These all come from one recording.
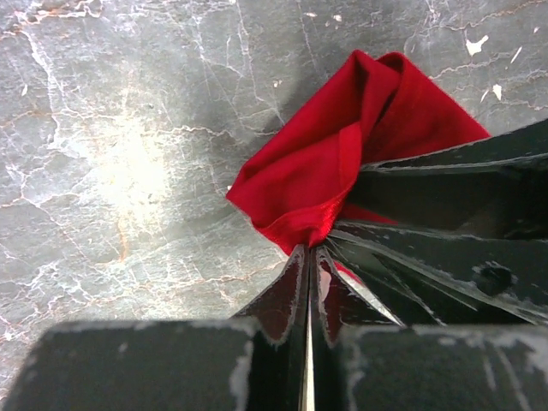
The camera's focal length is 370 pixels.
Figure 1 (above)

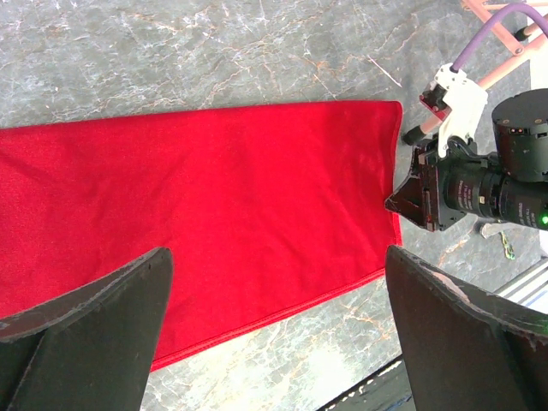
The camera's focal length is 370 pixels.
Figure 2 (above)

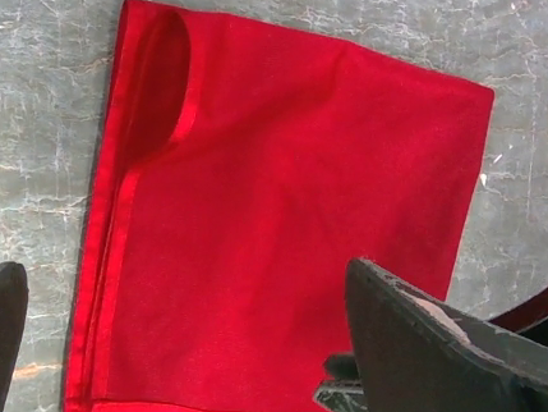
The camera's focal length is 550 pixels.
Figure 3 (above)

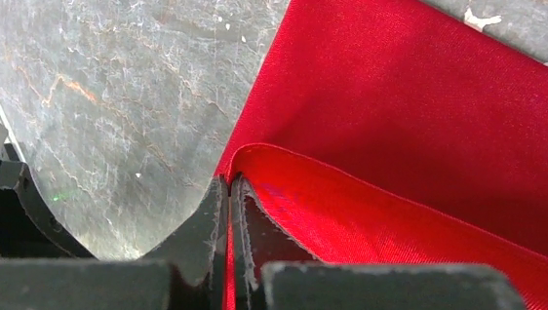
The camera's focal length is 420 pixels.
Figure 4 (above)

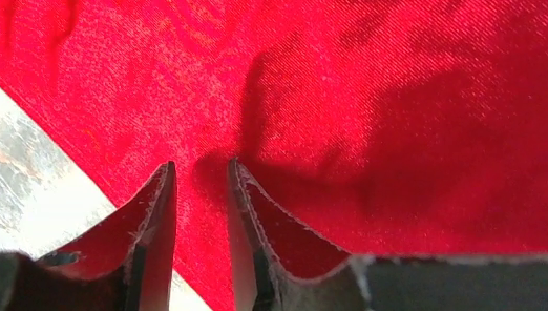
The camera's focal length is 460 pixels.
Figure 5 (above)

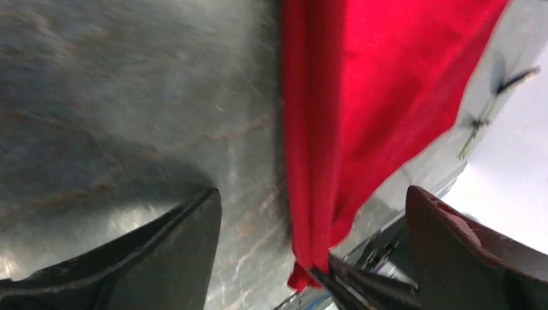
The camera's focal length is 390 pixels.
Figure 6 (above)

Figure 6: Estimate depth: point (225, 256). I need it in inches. 7.8
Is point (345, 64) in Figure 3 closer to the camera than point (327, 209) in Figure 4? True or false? False
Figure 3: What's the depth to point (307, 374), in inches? 14.1
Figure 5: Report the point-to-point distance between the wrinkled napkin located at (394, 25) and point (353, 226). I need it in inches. 2.4
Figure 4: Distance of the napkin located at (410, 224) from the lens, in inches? 5.8
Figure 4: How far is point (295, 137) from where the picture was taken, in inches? 7.2
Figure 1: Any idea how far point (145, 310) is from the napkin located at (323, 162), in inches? 4.3
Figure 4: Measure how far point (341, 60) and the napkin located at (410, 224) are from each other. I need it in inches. 2.6
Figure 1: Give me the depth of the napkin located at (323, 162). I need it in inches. 5.5
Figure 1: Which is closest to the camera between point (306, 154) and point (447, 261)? point (447, 261)
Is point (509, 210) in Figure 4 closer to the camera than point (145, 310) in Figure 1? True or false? True
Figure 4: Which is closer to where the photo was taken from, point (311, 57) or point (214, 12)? point (311, 57)
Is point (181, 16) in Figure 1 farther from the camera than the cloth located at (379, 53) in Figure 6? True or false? False
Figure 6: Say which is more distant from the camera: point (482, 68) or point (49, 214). point (482, 68)
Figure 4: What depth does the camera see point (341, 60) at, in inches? 6.6
